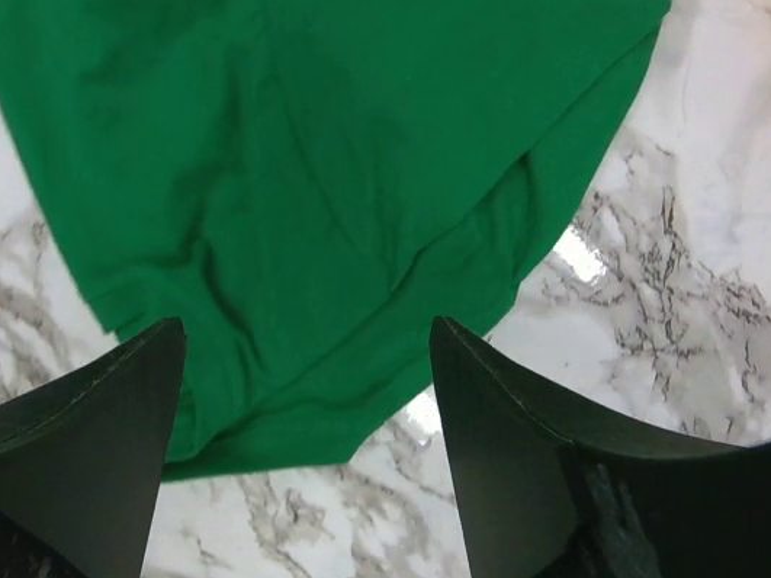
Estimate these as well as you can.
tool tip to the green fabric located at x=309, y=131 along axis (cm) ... 11.5
